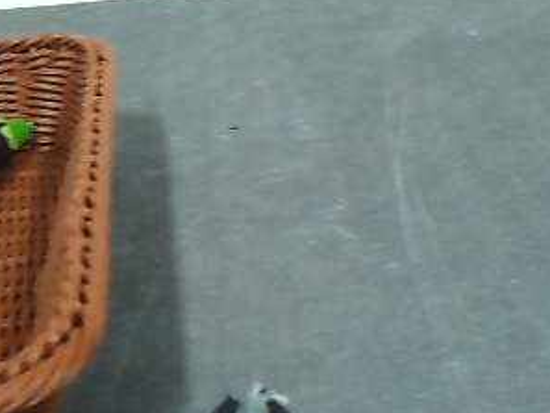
**Which one is deeper in the image, the spot at pixel <512, 78> or the spot at pixel <399, 354>?**
the spot at pixel <512, 78>

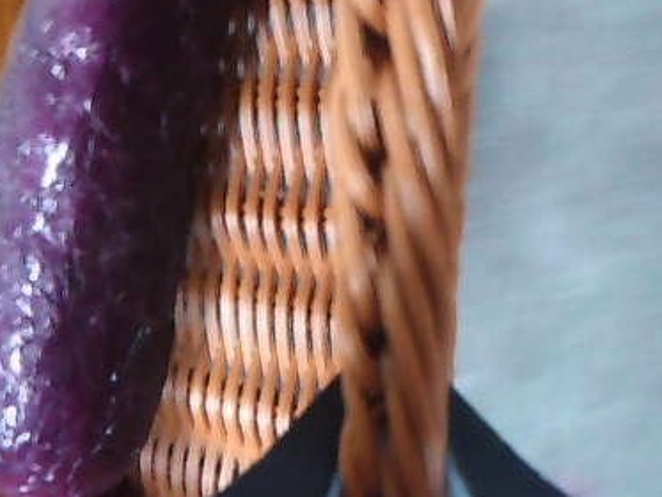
**Which one is deeper in the image, the spot at pixel <453, 55> or the purple eggplant near <103, 164>?**
the purple eggplant near <103, 164>

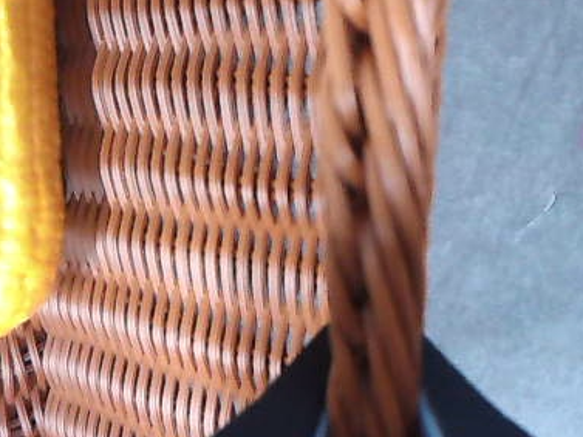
**Which one is deeper in the image, the spot at pixel <433, 363> or the spot at pixel <288, 255>?**
the spot at pixel <288, 255>

